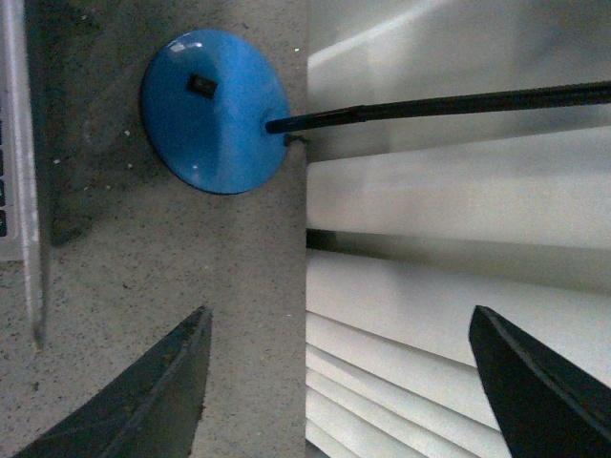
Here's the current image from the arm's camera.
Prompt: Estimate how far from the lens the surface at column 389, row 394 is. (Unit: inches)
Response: roughly 12.6 inches

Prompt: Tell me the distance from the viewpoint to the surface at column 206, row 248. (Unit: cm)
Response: roughly 33.5 centimetres

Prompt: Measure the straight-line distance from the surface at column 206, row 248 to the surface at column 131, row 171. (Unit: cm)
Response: roughly 8.9 centimetres

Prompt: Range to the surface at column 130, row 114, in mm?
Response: roughly 289 millimetres

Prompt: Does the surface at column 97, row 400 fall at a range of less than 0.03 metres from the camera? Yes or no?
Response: no

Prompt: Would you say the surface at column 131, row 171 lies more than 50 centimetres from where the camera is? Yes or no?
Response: no

